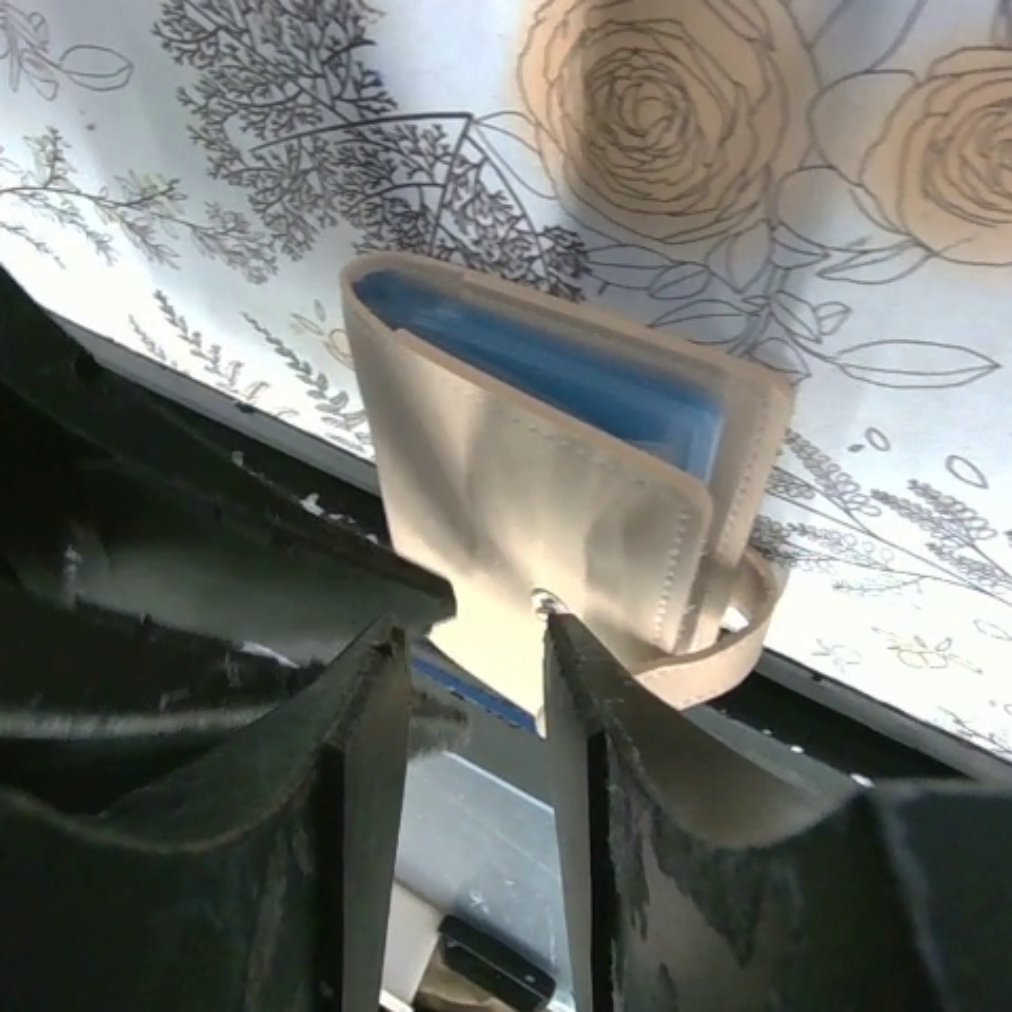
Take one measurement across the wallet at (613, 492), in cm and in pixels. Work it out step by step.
True size ≈ 7.3 cm
Opposite edges: (379, 476), (759, 503)
Size in the image = √((759 - 379)² + (503 - 476)²) = 381 px
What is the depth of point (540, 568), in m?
0.167
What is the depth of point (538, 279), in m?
0.150
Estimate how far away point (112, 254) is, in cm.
21.2
